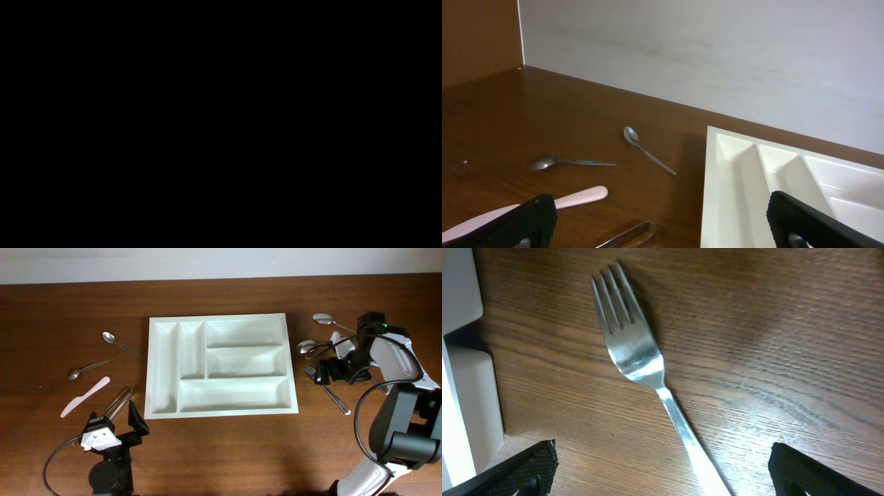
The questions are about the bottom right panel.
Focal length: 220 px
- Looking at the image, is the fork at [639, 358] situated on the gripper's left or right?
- left
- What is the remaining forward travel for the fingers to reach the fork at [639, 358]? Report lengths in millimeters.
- approximately 45 mm
